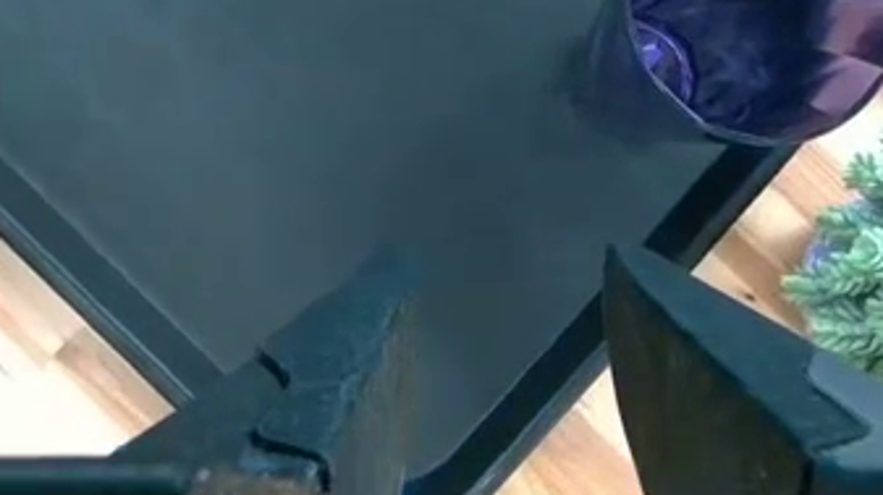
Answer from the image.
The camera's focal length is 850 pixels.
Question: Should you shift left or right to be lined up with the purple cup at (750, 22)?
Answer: right

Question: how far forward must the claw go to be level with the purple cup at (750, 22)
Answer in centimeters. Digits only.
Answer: 25.2

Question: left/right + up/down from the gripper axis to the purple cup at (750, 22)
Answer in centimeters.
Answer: 11.8 right, then 2.6 down

